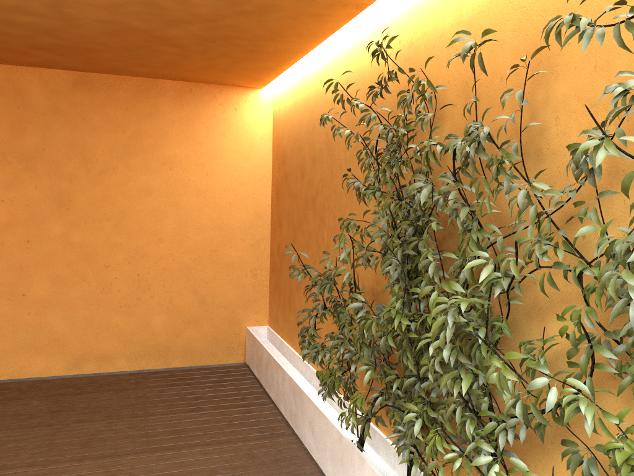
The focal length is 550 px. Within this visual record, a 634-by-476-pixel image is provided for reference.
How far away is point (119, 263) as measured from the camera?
220 inches

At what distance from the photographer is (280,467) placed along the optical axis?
3727 mm

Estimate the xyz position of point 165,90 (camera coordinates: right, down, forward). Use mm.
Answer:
(-1546, -1508, 5607)

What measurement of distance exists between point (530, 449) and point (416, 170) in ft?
4.04

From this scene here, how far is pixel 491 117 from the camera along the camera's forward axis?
240 cm

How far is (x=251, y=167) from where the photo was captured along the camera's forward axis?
5955 mm

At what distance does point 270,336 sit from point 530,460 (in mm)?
4074

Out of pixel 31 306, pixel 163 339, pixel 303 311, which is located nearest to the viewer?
pixel 303 311

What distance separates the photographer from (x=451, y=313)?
5.92 feet

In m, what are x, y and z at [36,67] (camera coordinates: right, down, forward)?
(-2.66, -1.61, 5.22)

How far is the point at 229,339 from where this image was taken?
6.03m

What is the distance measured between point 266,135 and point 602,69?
14.6 feet

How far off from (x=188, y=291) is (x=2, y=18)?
9.99ft

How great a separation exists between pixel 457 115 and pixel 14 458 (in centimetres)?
361

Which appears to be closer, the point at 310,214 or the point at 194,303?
the point at 310,214

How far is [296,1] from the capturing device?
10.7 feet

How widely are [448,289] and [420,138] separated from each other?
1.25m

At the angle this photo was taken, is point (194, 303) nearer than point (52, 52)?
No

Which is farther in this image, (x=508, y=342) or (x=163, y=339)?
(x=163, y=339)

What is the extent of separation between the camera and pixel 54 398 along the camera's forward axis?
4855mm

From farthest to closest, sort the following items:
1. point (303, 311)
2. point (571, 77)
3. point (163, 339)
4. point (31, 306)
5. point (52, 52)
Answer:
point (163, 339)
point (31, 306)
point (52, 52)
point (303, 311)
point (571, 77)

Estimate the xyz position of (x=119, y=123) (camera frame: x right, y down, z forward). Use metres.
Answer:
(-1.97, -1.15, 5.49)

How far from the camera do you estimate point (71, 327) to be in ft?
18.0
